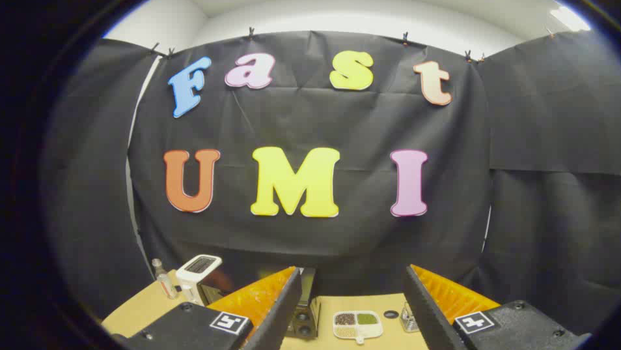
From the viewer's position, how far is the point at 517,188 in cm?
54.0

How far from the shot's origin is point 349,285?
2.527 ft

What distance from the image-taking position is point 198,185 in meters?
0.849

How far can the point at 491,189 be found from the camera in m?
0.710

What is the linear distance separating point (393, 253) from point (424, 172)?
1.346 ft

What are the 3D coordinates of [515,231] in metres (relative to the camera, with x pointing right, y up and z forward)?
(0.820, -0.256, 0.512)

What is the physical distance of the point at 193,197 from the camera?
2.775ft

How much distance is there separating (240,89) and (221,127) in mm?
219

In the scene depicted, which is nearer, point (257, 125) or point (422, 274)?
point (422, 274)

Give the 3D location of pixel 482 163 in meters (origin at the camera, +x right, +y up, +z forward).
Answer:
(0.776, 0.075, 0.722)

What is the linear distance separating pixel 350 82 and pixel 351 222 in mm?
685

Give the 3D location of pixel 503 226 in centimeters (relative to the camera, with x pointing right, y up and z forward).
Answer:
(81.4, -24.7, 58.4)

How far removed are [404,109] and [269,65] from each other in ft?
2.213

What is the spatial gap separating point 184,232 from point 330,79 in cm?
103.3

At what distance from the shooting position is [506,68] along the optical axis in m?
0.536

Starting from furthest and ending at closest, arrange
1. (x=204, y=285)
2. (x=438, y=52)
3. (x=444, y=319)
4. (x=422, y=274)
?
(x=438, y=52) > (x=204, y=285) > (x=422, y=274) > (x=444, y=319)

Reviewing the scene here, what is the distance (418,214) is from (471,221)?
0.285 meters

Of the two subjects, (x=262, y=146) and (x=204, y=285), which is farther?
(x=262, y=146)

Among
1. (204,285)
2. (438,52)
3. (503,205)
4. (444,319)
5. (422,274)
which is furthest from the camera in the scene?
(438,52)

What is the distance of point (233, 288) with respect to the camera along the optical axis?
48.7cm

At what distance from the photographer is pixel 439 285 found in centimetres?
9.0

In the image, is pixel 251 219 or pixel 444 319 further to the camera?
pixel 251 219

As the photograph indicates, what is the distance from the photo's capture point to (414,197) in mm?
759
